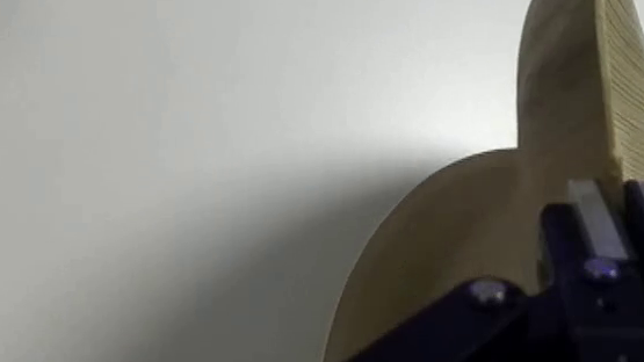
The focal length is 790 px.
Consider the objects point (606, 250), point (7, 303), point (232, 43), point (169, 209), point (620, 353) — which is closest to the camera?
point (620, 353)

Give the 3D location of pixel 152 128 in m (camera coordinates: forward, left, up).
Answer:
(0.343, 0.068, 0.022)

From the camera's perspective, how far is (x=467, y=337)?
0.357 ft

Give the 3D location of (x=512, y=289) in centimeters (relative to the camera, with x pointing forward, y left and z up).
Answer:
(12.1, -3.0, -1.7)

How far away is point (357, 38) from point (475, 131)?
7.4 cm

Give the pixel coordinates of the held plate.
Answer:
(563, 58)

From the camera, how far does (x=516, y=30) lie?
425mm

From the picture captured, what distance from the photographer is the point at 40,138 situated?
32.9 cm

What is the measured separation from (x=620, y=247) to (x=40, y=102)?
0.262 m

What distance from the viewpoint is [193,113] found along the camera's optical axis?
1.151 ft

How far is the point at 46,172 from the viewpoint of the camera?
325mm

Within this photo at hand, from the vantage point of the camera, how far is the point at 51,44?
34.3cm

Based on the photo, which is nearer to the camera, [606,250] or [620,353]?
[620,353]

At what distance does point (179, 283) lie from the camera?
32.5 centimetres

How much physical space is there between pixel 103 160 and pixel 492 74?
0.639 feet

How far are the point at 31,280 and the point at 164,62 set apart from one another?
0.104 meters

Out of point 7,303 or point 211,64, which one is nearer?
point 7,303

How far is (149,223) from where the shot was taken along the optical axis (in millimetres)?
330
